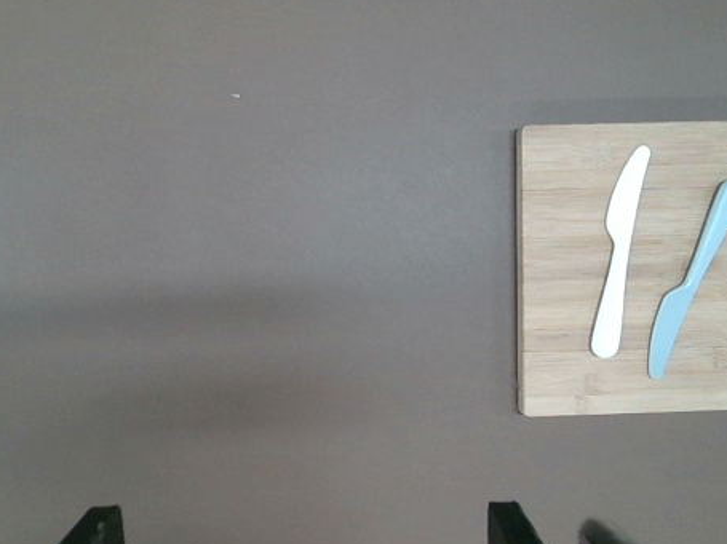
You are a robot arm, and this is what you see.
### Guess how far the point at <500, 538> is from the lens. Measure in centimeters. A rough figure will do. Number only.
13

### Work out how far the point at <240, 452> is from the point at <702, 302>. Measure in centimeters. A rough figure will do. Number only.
40

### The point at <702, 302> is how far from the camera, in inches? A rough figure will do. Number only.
20

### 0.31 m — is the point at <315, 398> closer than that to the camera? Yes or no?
no

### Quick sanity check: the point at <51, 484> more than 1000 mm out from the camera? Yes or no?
no

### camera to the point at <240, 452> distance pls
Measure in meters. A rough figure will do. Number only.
0.51

